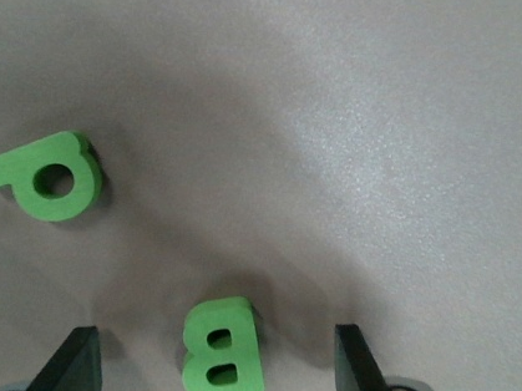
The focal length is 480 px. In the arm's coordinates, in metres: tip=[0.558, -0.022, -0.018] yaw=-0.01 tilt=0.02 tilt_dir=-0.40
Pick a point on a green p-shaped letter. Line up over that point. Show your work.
Green p-shaped letter: at (41, 176)
Going straight down, the gripper lands at: (217, 341)
Offset right in the picture ~ -0.050 m
Offset up in the picture ~ 0.060 m
Picture right, in the arm's axes = (cos(yaw), sin(yaw)) = (cos(-0.01), sin(-0.01)) = (1.000, -0.010)
Picture up, in the arm's axes = (-sin(yaw), cos(yaw)) = (0.010, 1.000)
Move = offset right * picture right + offset up * picture up = -0.050 * (1.000, -0.010) + 0.060 * (0.010, 1.000) = (-0.049, 0.060) m
Goal = tip + move = (0.558, -0.022) + (-0.049, 0.060) = (0.509, 0.038) m
Length of the move = sqrt((-0.049)**2 + 0.060**2) = 0.077 m
Already lined up (within 0.02 m)? 0.077 >= 0.02, so no
